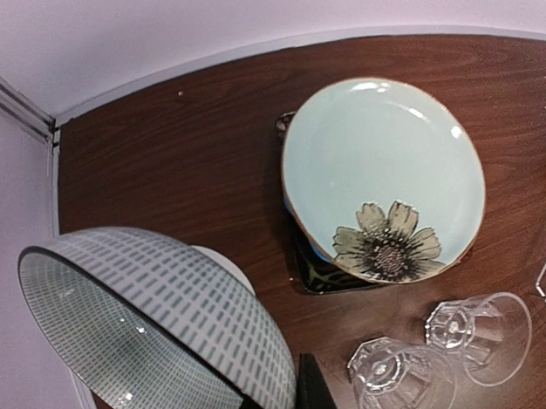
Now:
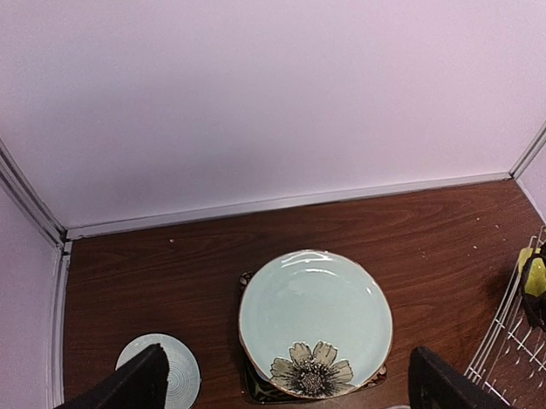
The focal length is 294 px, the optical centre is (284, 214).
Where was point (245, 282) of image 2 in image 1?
[284, 127]
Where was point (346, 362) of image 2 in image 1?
[431, 230]
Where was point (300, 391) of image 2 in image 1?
[377, 275]
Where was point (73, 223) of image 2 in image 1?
[61, 108]
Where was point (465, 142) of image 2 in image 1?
out of view
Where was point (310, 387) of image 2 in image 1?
[389, 267]
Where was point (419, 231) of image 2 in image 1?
[486, 77]
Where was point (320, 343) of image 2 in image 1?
[396, 203]
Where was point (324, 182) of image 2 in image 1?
[369, 12]
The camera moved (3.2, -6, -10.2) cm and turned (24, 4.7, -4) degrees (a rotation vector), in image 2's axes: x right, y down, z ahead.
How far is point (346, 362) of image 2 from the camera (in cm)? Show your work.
Match in image 1: (431, 230)
Lens distortion: too large to triangulate
Depth: about 32.6 cm
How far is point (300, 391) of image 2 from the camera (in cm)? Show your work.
Match in image 1: (377, 275)
Lens distortion: too large to triangulate
Depth: about 29.1 cm
